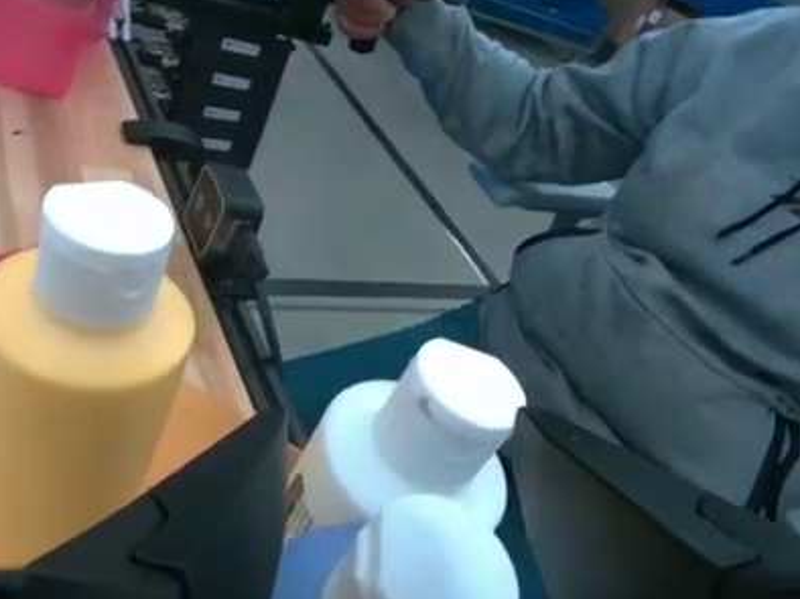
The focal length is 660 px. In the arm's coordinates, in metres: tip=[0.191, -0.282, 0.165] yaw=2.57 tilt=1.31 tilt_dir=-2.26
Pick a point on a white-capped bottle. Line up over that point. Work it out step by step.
White-capped bottle: pixel (413, 587)
Spot straight below the gripper: (336, 553)
Error right in the picture: about 0.004 m
Error up in the picture: about -0.020 m
Picture right, in the arm's axes = (cos(yaw), sin(yaw)) = (cos(2.57), sin(2.57)) = (-0.841, 0.541)
Picture up, in the arm's axes = (-sin(yaw), cos(yaw)) = (-0.541, -0.841)
Move = error right * picture right + error up * picture up = 0.004 * (-0.841, 0.541) + (-0.020) * (-0.541, -0.841) = (0.007, 0.019) m
Goal = tip + move = (0.191, -0.282) + (0.007, 0.019) = (0.198, -0.263) m
Distance to move = sqrt(0.007^2 + 0.019^2) = 0.02025 m
Lined up before moving (within 0.02 m)? 0.02025 >= 0.02, so no
